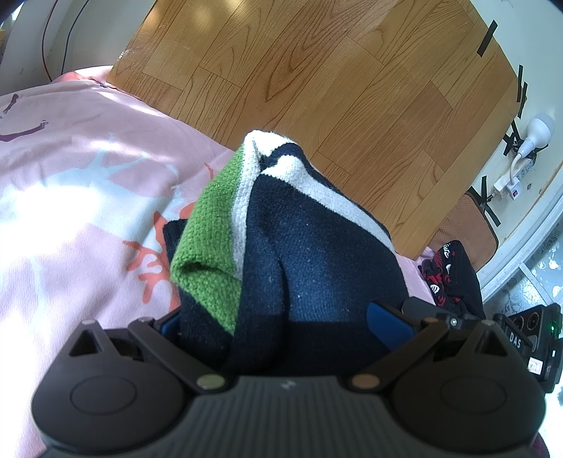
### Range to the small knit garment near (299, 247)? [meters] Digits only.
0.129

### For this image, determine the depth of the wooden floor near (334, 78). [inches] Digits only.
15.2

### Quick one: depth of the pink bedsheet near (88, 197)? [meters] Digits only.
0.150

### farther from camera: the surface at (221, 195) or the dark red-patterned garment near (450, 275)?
dark red-patterned garment near (450, 275)

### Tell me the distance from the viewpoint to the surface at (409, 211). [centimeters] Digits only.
55.3

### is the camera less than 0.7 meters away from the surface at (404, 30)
yes

